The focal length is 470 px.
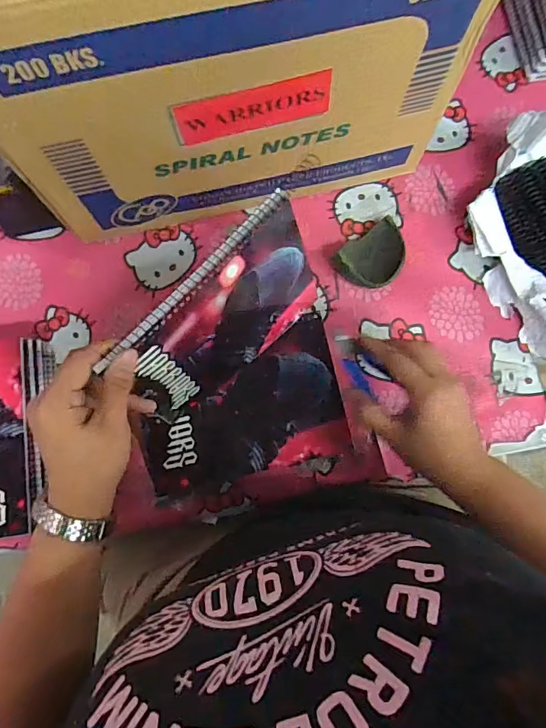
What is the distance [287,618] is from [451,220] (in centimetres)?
49.6

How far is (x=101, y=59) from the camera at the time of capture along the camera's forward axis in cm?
32.8

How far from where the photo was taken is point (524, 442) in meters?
0.53

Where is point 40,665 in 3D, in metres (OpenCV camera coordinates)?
(-0.153, 0.198, 0.307)

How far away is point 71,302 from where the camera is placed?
548 millimetres

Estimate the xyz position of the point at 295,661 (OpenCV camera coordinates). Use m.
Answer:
(0.011, 0.143, 0.224)

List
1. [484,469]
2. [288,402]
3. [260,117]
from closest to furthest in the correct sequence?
1. [484,469]
2. [260,117]
3. [288,402]

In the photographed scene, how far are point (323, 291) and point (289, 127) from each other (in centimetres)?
18.0

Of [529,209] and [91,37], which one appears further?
[529,209]

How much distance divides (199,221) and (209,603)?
0.43 meters

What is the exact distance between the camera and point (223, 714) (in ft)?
0.69

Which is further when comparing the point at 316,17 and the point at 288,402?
the point at 288,402

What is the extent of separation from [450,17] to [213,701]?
0.48 meters

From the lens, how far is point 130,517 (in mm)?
510

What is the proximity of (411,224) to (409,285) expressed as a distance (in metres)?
0.08

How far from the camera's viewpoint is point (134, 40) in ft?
1.07

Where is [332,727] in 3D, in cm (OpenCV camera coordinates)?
(2.6, 15.6, 20.0)

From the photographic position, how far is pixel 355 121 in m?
0.46

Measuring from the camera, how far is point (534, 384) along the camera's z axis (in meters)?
0.53

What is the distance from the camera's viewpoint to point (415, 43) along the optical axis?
37.8cm

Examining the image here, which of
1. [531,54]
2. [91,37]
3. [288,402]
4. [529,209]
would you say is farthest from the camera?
[531,54]

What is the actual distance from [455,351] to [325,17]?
35.3 centimetres

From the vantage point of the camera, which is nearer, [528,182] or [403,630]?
[403,630]
